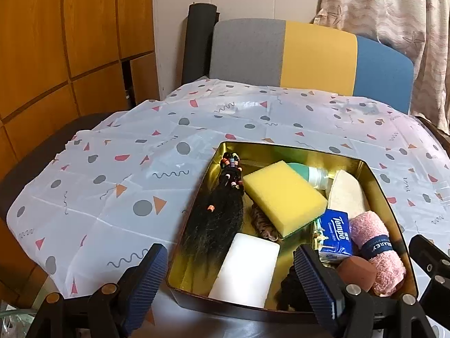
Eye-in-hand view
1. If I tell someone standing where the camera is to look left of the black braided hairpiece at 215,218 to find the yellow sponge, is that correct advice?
no
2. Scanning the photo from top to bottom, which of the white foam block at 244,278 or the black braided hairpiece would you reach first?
the black braided hairpiece
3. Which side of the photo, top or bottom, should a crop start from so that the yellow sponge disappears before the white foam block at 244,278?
top
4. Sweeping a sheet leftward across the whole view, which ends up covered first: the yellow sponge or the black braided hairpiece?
the yellow sponge
